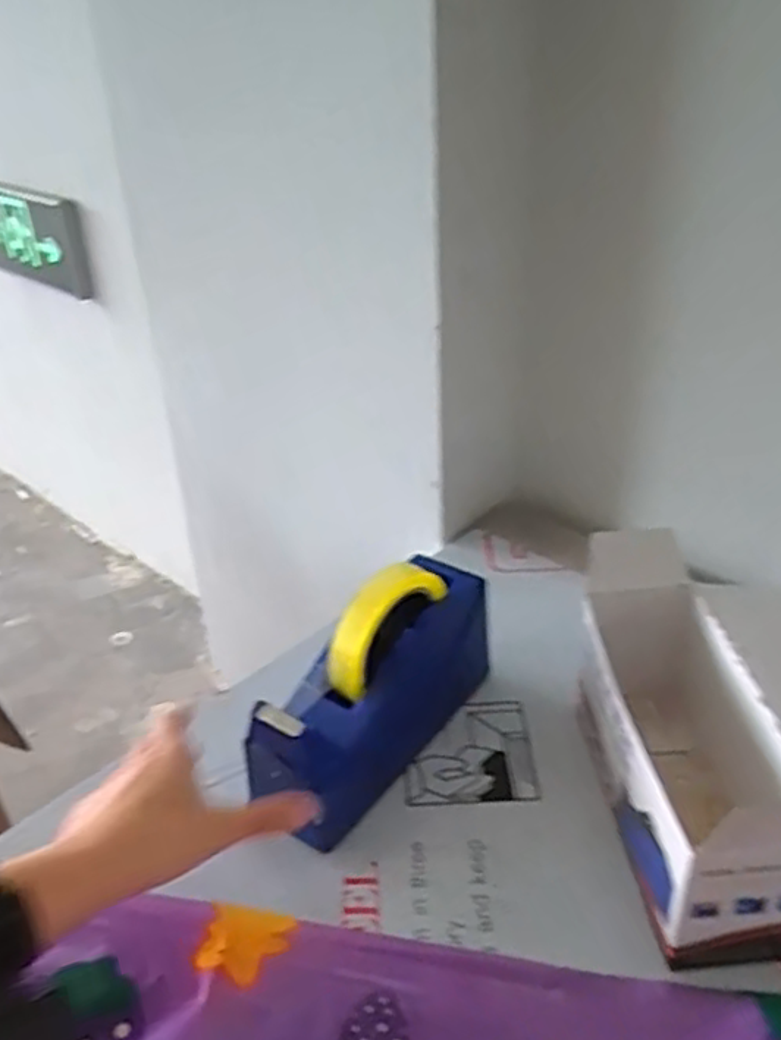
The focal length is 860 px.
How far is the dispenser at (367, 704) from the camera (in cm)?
57.8
